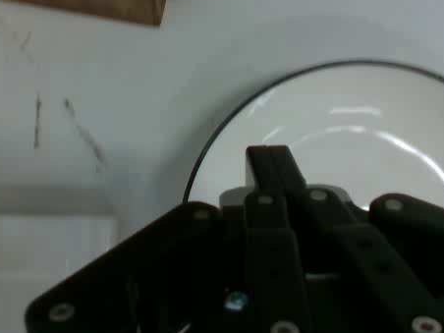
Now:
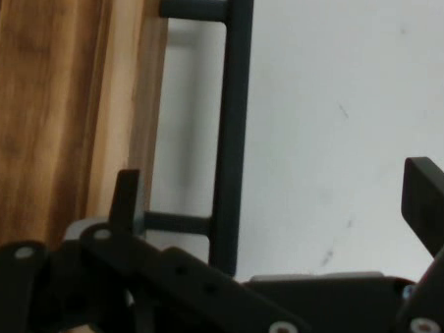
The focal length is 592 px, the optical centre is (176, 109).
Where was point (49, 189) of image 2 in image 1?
out of view
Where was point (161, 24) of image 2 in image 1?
out of view
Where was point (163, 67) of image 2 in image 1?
out of view
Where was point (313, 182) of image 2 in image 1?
out of view
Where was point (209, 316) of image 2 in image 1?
on the gripper
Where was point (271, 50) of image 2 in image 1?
out of view
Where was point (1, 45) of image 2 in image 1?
out of view
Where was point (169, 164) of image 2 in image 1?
out of view
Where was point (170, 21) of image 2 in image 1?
out of view
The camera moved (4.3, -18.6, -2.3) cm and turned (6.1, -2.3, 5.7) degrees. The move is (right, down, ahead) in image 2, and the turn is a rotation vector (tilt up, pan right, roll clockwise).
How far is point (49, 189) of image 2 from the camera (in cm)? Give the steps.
Same point in image 1: out of view, so can't triangulate
Depth by eye ≈ 25.5 cm
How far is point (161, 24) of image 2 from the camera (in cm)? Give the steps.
Same point in image 1: out of view, so can't triangulate
Depth by eye ≈ 36.9 cm
